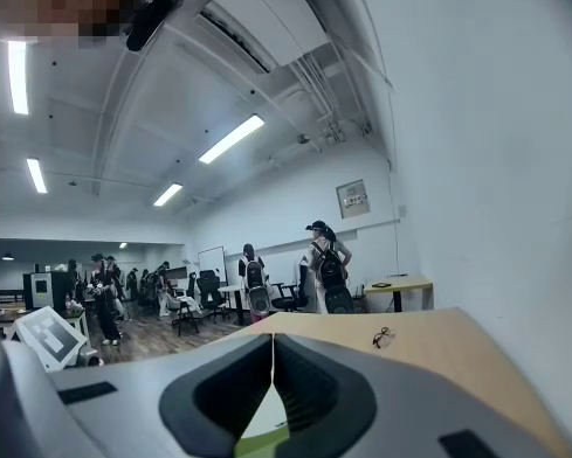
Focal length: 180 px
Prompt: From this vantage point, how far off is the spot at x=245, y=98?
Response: 7.3 ft

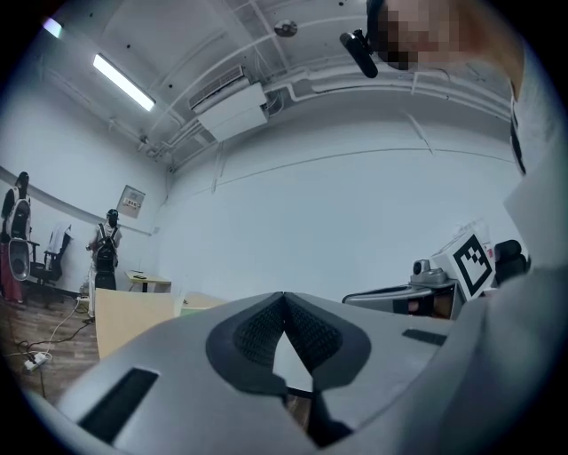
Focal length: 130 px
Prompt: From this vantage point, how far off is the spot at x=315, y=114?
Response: 5.1 ft

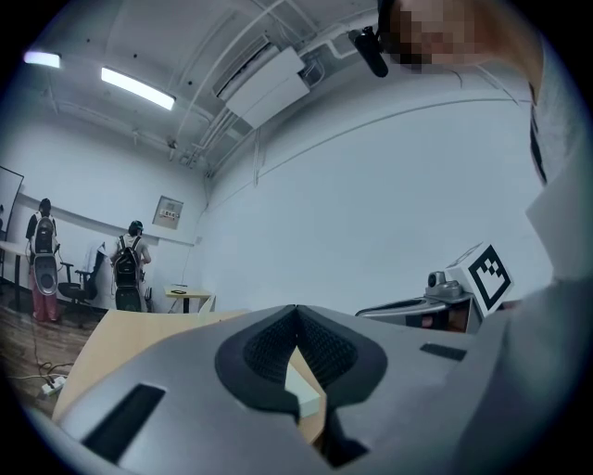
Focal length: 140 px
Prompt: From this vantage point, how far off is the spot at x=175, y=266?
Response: 7.0 ft

